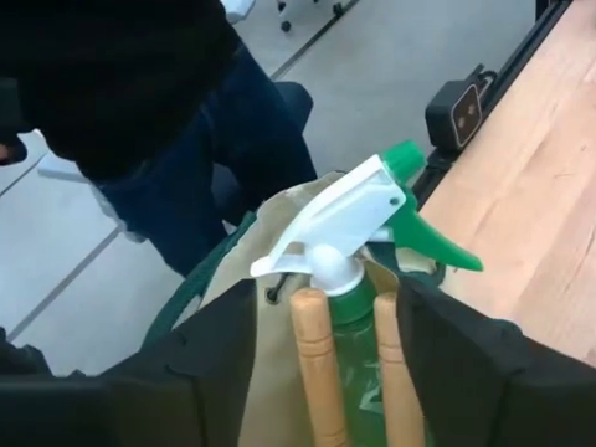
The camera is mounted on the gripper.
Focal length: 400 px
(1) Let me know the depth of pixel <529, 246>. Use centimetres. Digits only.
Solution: 29.6
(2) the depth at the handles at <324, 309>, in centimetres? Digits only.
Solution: 17.2
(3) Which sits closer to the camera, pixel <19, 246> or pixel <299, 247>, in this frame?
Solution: pixel <299, 247>
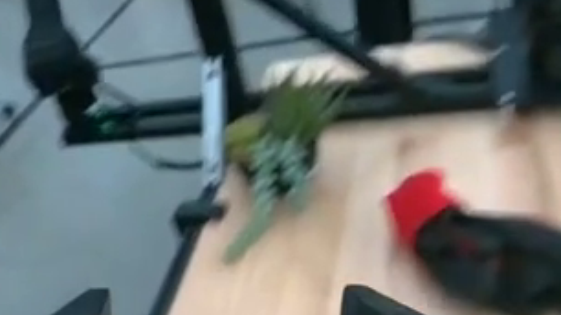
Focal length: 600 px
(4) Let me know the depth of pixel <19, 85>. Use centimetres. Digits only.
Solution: 336.1
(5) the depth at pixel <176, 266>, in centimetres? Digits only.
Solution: 60.6
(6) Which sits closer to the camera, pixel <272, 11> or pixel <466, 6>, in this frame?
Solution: pixel <272, 11>
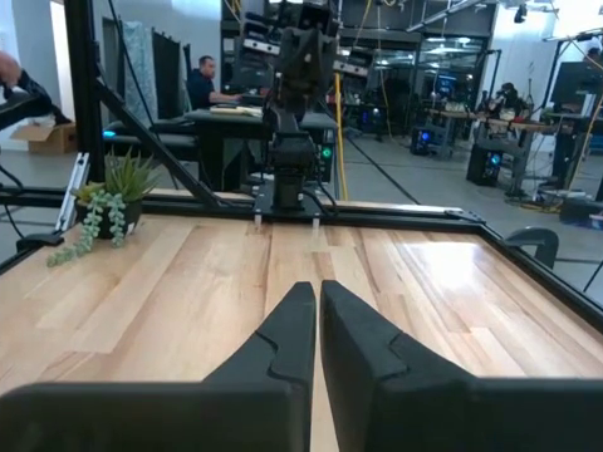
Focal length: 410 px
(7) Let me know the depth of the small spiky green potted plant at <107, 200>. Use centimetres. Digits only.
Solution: 58.4
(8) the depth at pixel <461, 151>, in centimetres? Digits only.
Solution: 635.3
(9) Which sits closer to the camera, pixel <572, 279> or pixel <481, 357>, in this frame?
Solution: pixel <481, 357>
